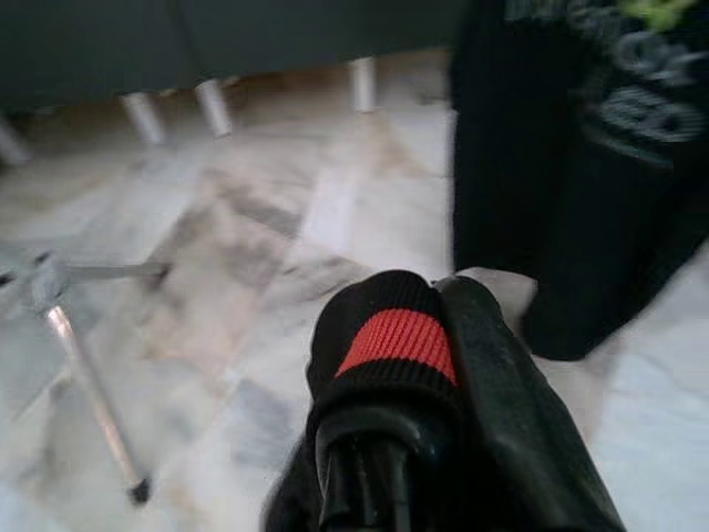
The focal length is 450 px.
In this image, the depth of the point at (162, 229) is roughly 101.9 centimetres.
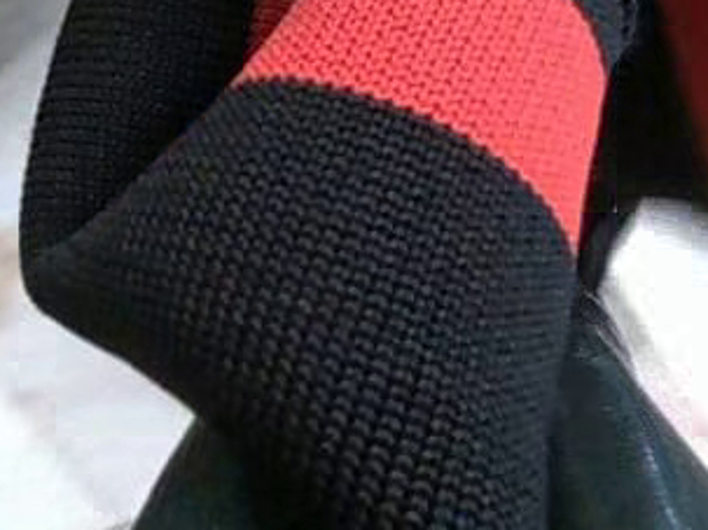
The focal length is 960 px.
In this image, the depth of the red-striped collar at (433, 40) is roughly 6.2 centimetres.
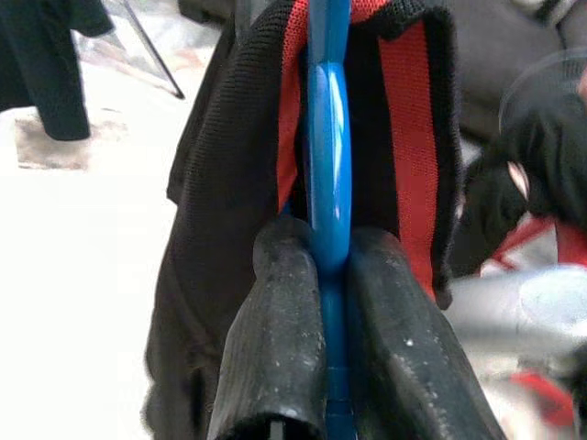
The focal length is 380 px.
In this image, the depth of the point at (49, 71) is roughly 86.9 centimetres.
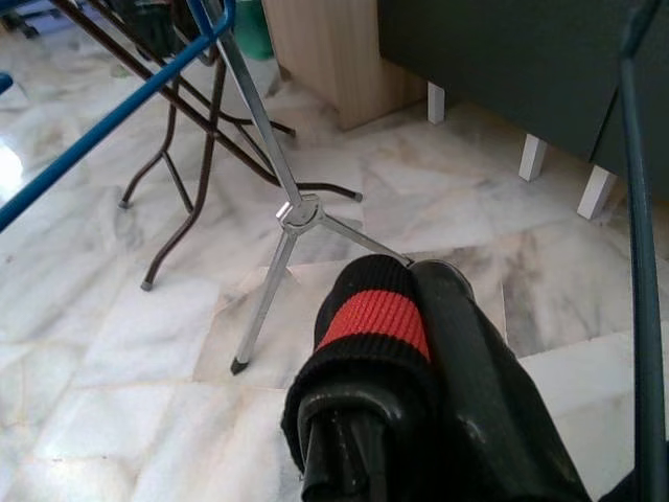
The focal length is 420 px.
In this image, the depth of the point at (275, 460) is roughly 71.2 centimetres.
